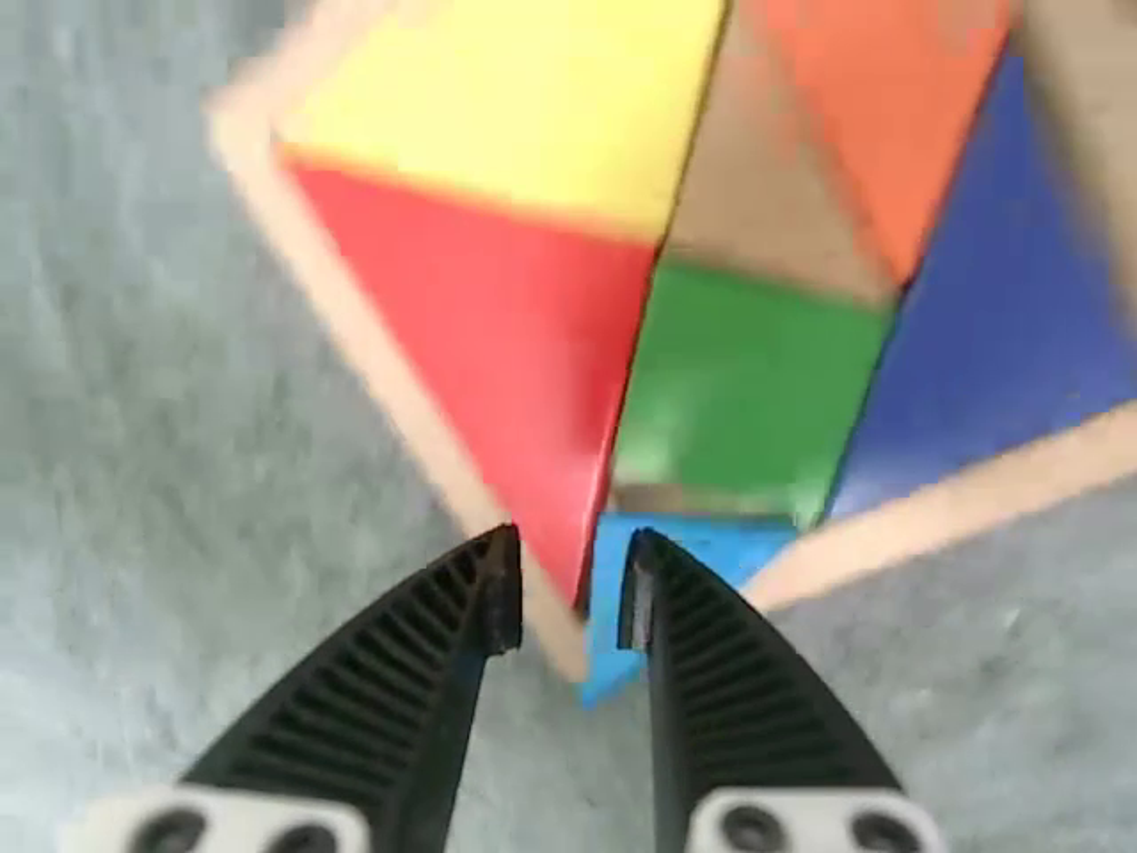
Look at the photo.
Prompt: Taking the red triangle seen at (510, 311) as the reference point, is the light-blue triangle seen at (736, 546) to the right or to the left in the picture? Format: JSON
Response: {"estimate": "right"}

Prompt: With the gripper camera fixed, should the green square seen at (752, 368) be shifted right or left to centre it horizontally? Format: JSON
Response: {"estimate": "left"}

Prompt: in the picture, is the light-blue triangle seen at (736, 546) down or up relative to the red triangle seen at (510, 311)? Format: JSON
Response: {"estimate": "down"}

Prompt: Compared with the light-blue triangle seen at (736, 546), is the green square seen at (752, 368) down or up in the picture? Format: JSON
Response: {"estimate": "up"}

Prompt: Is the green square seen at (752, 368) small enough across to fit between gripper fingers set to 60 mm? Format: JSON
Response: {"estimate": true}

